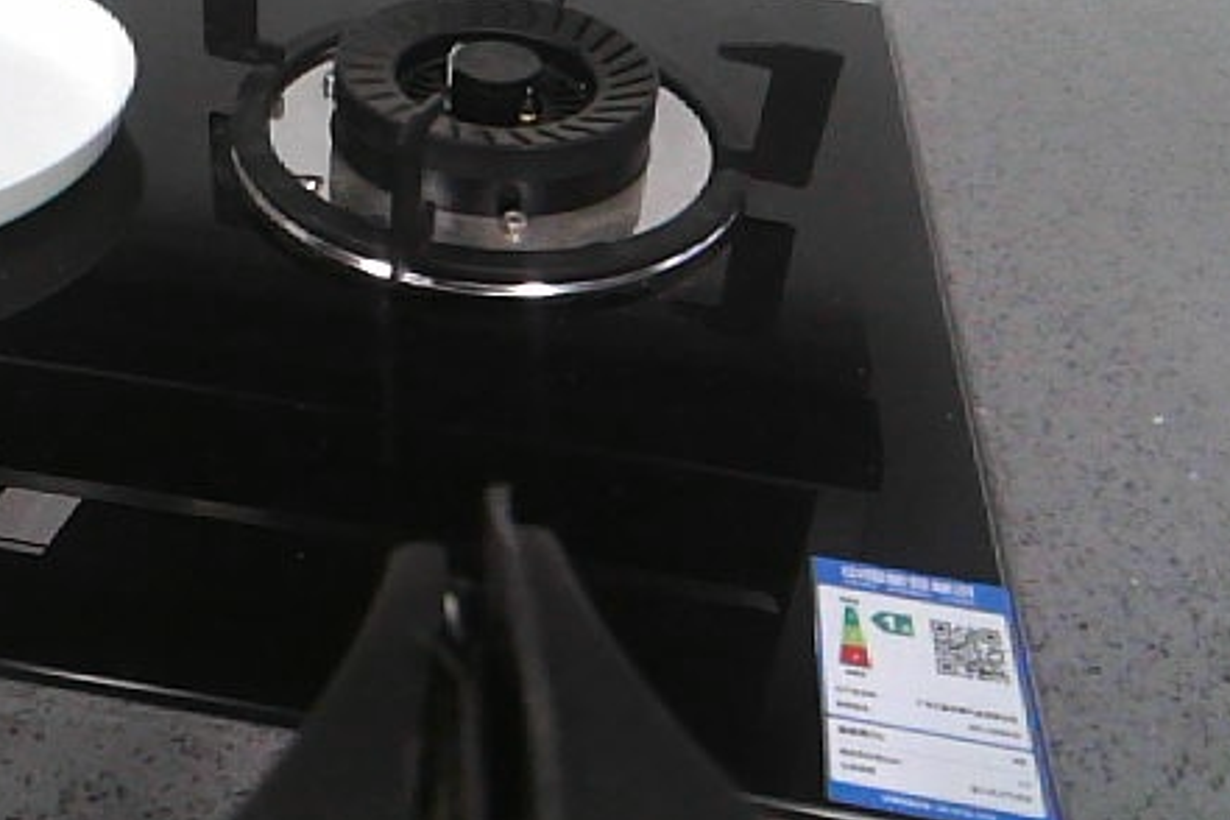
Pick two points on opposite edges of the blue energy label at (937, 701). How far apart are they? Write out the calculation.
Physical span ~ 4.8 cm
Edge pixels: (821, 708), (1032, 696)
Span in pixels = sqrt((1032 - 821)**2 + (708 - 696)**2) = 211 px
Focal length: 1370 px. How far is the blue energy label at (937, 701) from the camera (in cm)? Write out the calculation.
Depth = focal length * physical span / span in pixels = 1370 * 4.8 / 211 = 31.2 cm
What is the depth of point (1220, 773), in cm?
29.9
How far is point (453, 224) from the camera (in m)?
0.43
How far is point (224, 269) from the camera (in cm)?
41.3
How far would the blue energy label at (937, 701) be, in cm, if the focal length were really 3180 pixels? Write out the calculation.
Depth = focal length * physical span / span in pixels = 3180 * 4.8 / 211 = 72.3 cm
